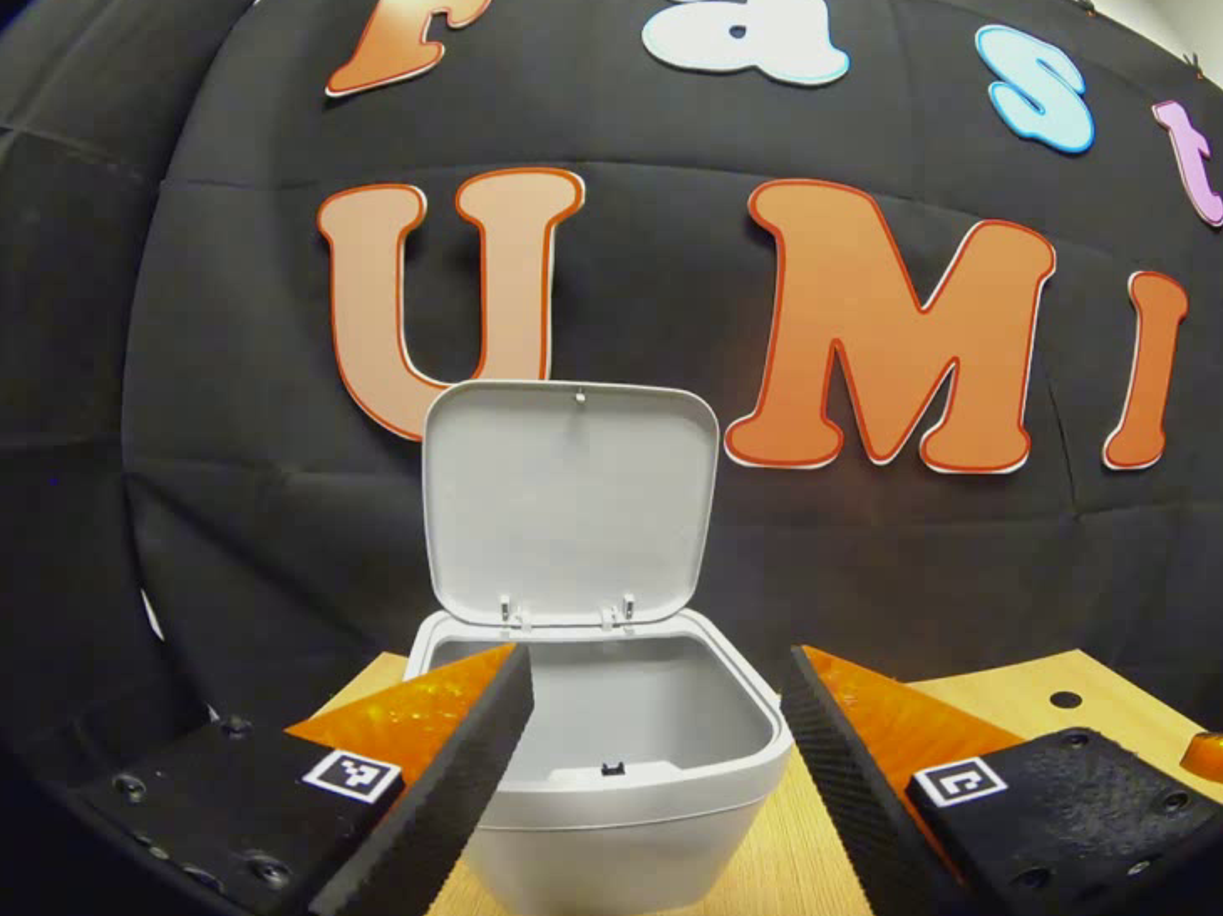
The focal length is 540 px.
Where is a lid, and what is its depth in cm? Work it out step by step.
Pixel: (570, 464)
Edges: (424, 503), (709, 503)
Size in pixels = 709 - 424 = 285 px
True size ≈ 20.9 cm
Distance from the camera = focal length · true size / size in pixels = 540 · 20.9 / 285 = 39.6 cm
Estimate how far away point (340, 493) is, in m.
0.564
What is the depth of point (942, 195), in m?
0.488
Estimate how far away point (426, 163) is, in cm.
49.8
